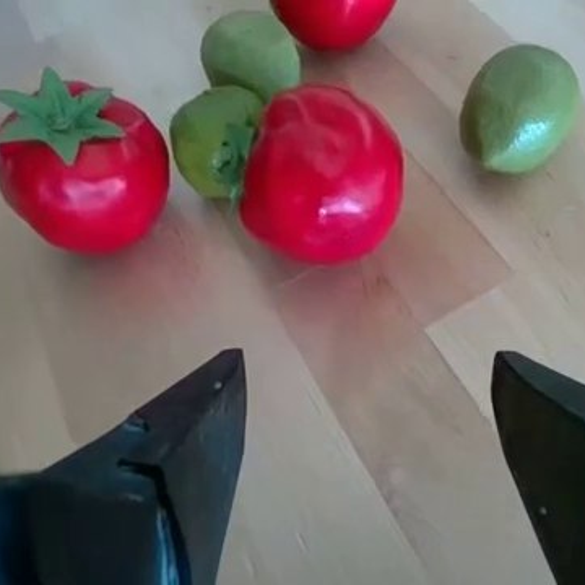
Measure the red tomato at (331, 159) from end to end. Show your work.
Real size: about 6.4 cm
Edge pixels: (298, 259), (353, 94)
Size in pixels = sqrt((353 - 298)^2 + (259 - 94)^2) = 174 px
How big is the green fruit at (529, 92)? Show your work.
Real size: about 5.8 cm
Edge pixels: (480, 162), (557, 54)
Size in pixels = sqrt((557 - 480)^2 + (162 - 54)^2) = 133 px
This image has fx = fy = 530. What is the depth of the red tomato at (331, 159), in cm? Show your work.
Distance = focal length * real size / size in pixels = 530 * 6.4 / 174 = 19.5 cm
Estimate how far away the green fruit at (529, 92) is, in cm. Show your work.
Distance = focal length * real size / size in pixels = 530 * 5.8 / 133 = 23.1 cm
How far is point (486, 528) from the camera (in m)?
0.176
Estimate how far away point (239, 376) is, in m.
0.096
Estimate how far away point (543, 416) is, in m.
0.089
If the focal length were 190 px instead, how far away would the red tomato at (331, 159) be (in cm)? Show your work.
Distance = focal length * real size / size in pixels = 190 * 6.4 / 174 = 7.0 cm
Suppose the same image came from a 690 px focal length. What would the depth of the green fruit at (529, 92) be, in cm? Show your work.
Distance = focal length * real size / size in pixels = 690 * 5.8 / 133 = 30.1 cm
